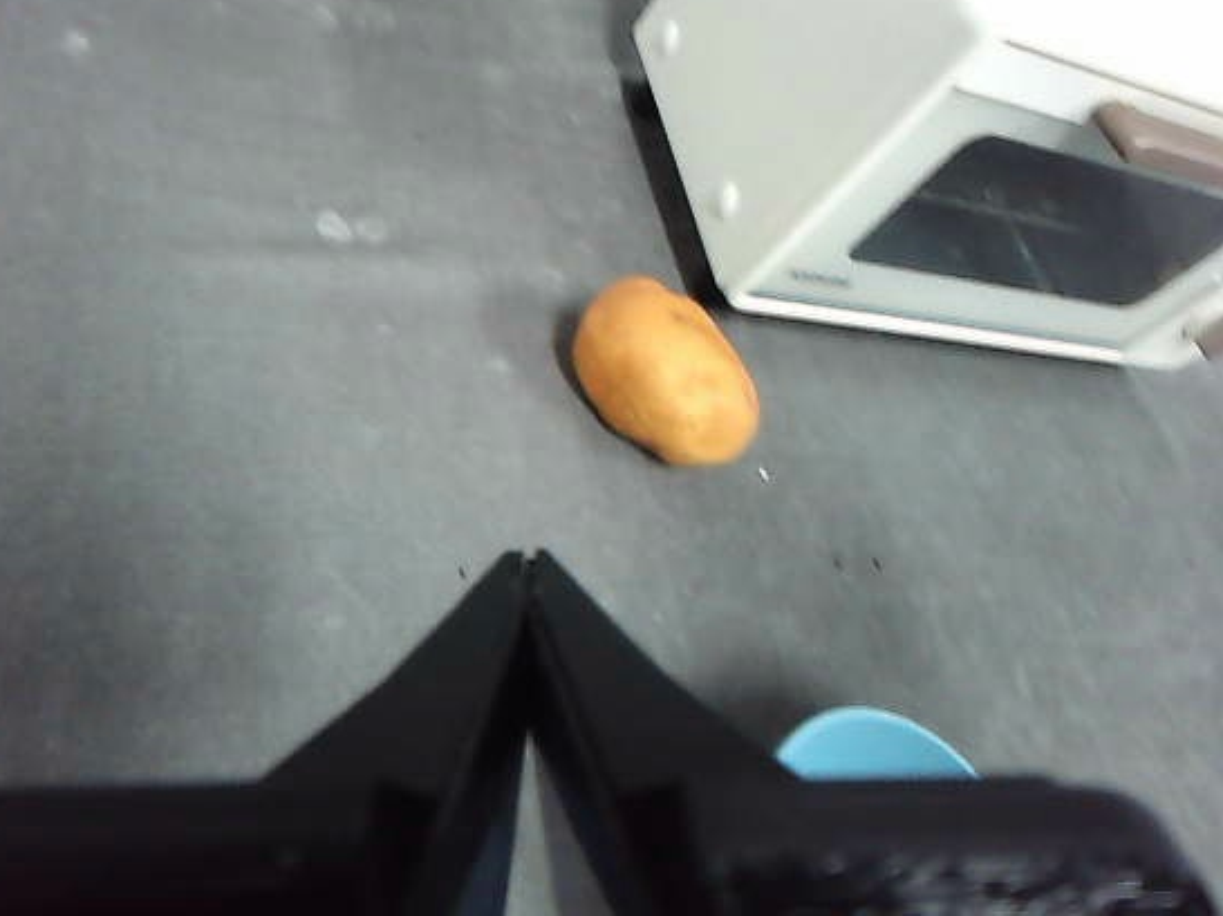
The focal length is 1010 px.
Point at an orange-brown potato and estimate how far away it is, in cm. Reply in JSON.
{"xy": [666, 379], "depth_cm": 42.7}
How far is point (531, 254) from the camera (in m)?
0.508
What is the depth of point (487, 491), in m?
0.417
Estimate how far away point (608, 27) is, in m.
0.655
